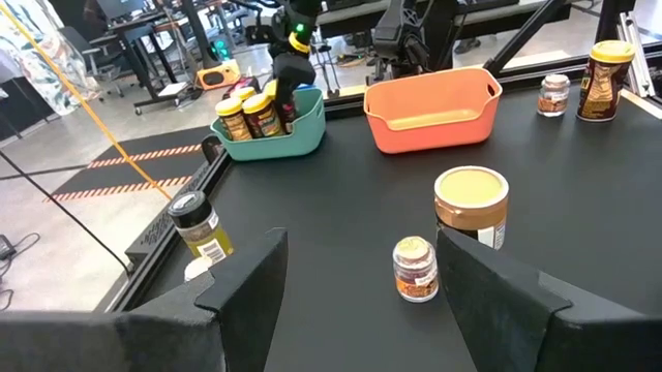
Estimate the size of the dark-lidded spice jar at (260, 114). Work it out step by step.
Real span: about 7.7 cm
Opposite edges: (253, 96), (269, 137)
Span in pixels = sqrt((269 - 253)^2 + (137 - 96)^2) = 44 px
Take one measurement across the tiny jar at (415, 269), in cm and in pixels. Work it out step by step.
Real span: about 6.6 cm
Opposite edges: (412, 236), (418, 302)
Span in pixels = sqrt((418 - 412)^2 + (302 - 236)^2) = 66 px
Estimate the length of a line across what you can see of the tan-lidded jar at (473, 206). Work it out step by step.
Real span: about 5.6 cm
Opposite edges: (435, 203), (506, 209)
Span in pixels = sqrt((506 - 435)^2 + (209 - 203)^2) = 71 px
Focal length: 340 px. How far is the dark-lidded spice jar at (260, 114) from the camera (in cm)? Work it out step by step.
Distance from the camera = focal length * real span / span in pixels = 340 * 7.7 / 44 = 59.5 cm
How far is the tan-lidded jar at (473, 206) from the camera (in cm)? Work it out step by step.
Distance from the camera = focal length * real span / span in pixels = 340 * 5.6 / 71 = 26.8 cm
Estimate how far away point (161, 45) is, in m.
4.160
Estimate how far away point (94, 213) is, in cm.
237.1
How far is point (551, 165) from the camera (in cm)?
45.4
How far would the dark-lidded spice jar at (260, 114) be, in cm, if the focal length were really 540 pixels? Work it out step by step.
Distance from the camera = focal length * real span / span in pixels = 540 * 7.7 / 44 = 94.5 cm
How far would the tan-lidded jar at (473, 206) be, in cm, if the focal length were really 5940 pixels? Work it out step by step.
Distance from the camera = focal length * real span / span in pixels = 5940 * 5.6 / 71 = 468.5 cm
